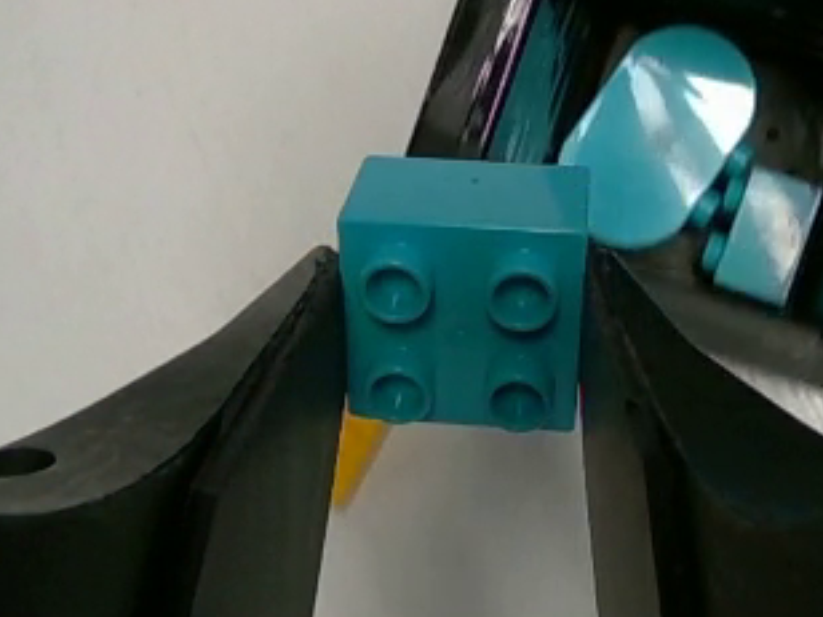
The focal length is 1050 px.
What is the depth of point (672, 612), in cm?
6.6
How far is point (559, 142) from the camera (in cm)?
27.8
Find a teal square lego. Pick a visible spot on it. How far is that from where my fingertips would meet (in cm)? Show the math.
Where the fingertips would meet: at (466, 274), depth ≈ 14.9 cm
Teal square lego: at (460, 249), depth ≈ 13.0 cm
Ahead = object depth − fingertip depth = 13.0 − 14.9 = -1.9 cm
Right of the fingertips ≈ 0.0 cm
Down from the fingertips ≈ -0.5 cm
Distance = √(ahead² + right² + down²) = √((-1.9)² + 0.0² + (-0.5)²) = 2.0 cm
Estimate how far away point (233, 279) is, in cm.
35.0
